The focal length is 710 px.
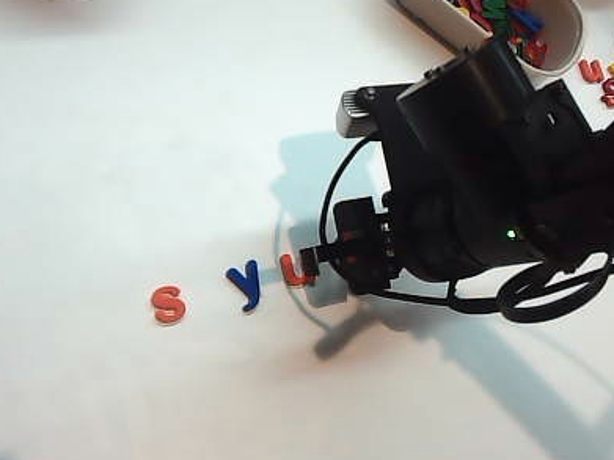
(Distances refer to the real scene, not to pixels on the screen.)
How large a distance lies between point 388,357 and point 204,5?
0.312 metres

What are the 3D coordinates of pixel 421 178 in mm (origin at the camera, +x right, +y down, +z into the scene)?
(67, -30, 413)

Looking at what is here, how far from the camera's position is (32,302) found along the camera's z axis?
45.1 centimetres

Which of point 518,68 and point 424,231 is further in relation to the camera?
point 424,231

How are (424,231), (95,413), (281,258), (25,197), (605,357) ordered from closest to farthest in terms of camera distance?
(424,231) → (95,413) → (25,197) → (281,258) → (605,357)

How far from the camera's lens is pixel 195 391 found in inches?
18.10

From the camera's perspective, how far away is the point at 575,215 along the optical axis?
294 mm

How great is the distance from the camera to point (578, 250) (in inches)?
11.81

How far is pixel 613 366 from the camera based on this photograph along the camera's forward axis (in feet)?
1.863

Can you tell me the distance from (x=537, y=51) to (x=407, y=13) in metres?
0.128

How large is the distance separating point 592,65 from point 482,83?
43.7 centimetres

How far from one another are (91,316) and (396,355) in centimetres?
21.0

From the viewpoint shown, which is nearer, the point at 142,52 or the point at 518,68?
the point at 518,68

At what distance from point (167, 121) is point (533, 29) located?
0.360 metres

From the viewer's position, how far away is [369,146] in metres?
0.575

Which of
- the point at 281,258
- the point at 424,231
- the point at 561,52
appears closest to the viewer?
the point at 424,231

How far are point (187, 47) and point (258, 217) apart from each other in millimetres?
148

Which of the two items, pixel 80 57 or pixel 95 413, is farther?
pixel 80 57

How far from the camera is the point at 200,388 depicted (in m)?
0.462

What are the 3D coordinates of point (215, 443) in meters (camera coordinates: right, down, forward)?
(-0.057, 0.133, 0.452)

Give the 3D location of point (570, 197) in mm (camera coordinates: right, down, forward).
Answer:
(111, -14, 296)

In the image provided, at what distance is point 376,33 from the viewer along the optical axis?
0.621 meters

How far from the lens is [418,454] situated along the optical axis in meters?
0.490
